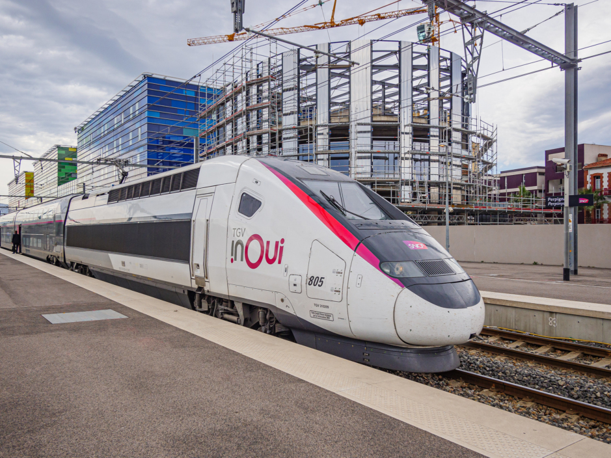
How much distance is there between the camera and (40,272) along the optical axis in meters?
17.2

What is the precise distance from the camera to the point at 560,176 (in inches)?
2619

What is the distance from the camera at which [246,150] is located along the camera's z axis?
39189 mm

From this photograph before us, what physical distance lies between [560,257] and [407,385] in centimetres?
2215

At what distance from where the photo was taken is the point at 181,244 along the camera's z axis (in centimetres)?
935

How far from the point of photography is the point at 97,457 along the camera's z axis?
10.8 feet

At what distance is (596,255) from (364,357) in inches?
822

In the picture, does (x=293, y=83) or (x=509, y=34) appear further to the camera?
(x=293, y=83)

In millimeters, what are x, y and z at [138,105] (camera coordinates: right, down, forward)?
(-21521, -15946, 55537)

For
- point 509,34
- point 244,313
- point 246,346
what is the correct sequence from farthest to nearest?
point 509,34
point 244,313
point 246,346

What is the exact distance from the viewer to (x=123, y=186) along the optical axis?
13126 mm

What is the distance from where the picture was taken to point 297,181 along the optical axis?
6.74 meters

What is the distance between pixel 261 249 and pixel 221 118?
131 ft

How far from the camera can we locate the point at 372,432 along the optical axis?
12.3 ft

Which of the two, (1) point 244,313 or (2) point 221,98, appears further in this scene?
(2) point 221,98

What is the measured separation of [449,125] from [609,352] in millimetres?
35797

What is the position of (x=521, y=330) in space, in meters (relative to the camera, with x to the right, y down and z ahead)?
(4.99, 2.35, 10.04)

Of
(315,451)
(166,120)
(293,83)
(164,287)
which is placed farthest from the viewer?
(166,120)

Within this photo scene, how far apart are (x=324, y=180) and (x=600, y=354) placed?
609 cm

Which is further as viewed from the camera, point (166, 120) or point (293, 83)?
point (166, 120)

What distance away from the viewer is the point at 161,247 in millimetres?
10317

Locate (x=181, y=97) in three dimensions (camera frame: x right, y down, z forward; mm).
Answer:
(-16120, -17085, 56285)

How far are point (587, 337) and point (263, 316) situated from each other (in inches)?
266
